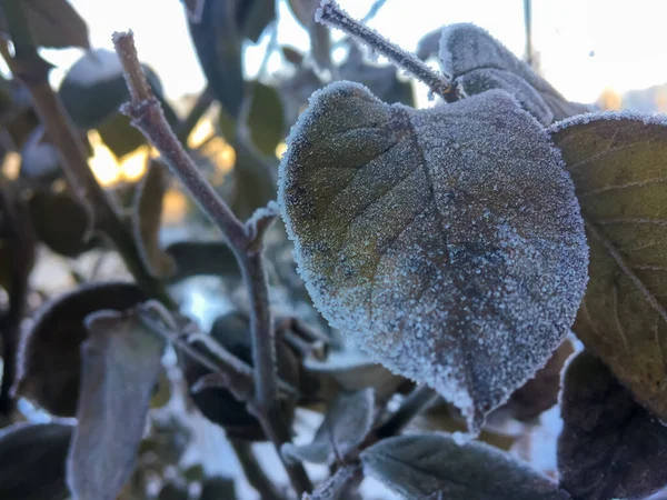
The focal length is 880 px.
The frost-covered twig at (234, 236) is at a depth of 18.9 centimeters.
